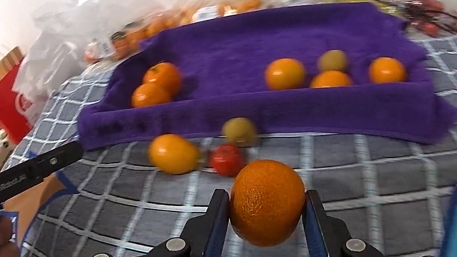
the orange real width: 3 cm
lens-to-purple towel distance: 33 cm
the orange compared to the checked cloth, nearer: the orange
